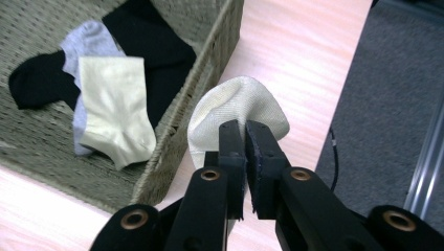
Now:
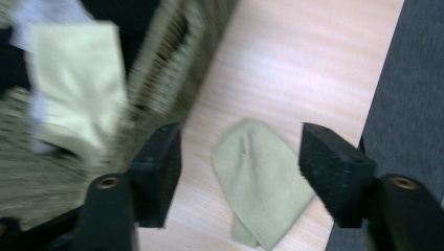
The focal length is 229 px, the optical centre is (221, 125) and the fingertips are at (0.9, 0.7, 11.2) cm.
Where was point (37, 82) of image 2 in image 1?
[80, 99]
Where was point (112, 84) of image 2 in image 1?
[138, 103]
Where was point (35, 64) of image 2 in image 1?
[77, 85]
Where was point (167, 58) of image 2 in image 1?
[191, 95]
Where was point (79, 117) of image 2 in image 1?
[112, 128]
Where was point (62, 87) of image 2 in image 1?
[101, 104]
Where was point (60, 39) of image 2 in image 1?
[100, 67]
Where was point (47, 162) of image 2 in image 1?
[81, 162]
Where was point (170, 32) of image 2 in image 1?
[194, 79]
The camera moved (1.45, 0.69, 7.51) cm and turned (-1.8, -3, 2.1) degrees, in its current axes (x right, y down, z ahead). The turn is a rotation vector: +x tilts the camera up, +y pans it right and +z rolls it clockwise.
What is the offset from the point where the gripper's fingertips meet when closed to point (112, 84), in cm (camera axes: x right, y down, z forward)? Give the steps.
Same point in image 1: (138, 103)
Lens distortion: small
Corrected for the turn = (138, 103) rotated by (1.8, 3, -2.1) degrees = (150, 99)
Disparity in x = 150 − 112 = 38 px
Pixels from centre = 150 − 221 = -71 px
Depth = (focal length × move right − pixels from centre × move ahead) ÷ disparity = (229 × 1.45 − (-71) × 7.51) ÷ 38 = (332.05 − (-533.21)) ÷ 38 = 865.26 ÷ 38 = 22.8 cm
Right of the camera = (x − centre x) × depth ÷ focal length = (112 − 221) × 22.8 ÷ 229 = -10.9 cm
Down from the camera = (y − centre y) × depth ÷ focal length = (84 − 125) × 22.8 ÷ 229 = -4.1 cm
From the fingertips = (right, down, depth) − fingertips = (-10.9, -4.1, 22.8) − (0.9, 0.7, 11.2) = (-11.8, -4.8, 11.6) cm
Would the fingertips close on that exact spot? no
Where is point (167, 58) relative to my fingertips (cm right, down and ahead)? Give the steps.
Same point in image 1: (191, 95)
Lens distortion: small
Corrected for the turn = (191, 95) rotated by (1.8, 3, -2.1) degrees = (202, 89)
Disparity in x = 202 − 167 = 35 px
Pixels from centre = 202 − 221 = -19 px
Depth = (focal length × move right − pixels from centre × move ahead) ÷ disparity = (229 × 1.45 − (-19) × 7.51) ÷ 35 = (332.05 − (-142.69)) ÷ 35 = 474.74 ÷ 35 = 13.6 cm
Right of the camera = (x − centre x) × depth ÷ focal length = (167 − 221) × 13.6 ÷ 229 = -3.2 cm
Down from the camera = (y − centre y) × depth ÷ focal length = (58 − 125) × 13.6 ÷ 229 = -4.0 cm
From the fingertips = (right, down, depth) − fingertips = (-3.2, -4.0, 13.6) − (0.9, 0.7, 11.2) = (-4.1, -4.7, 2.4) cm
Would the fingertips close on that exact spot? no
